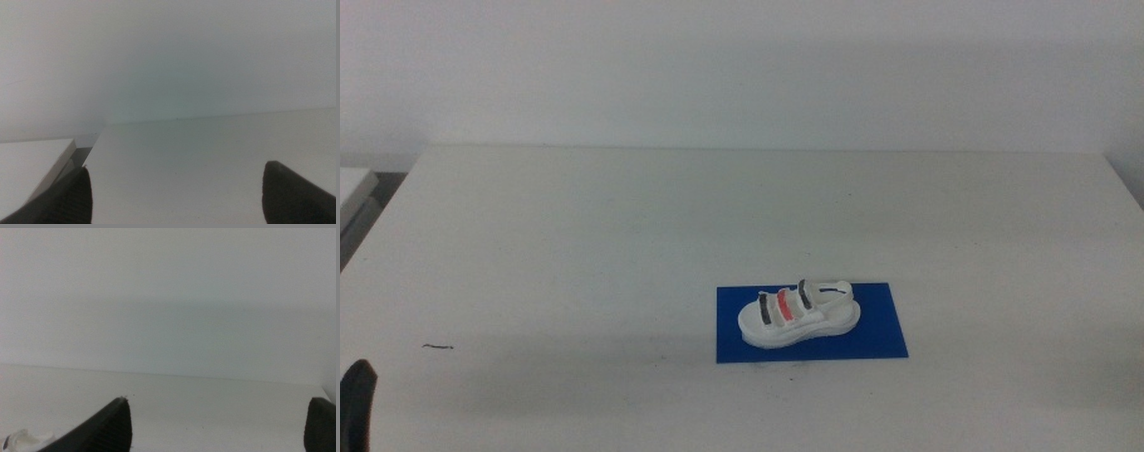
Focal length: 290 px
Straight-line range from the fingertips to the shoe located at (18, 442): seventeen inches.
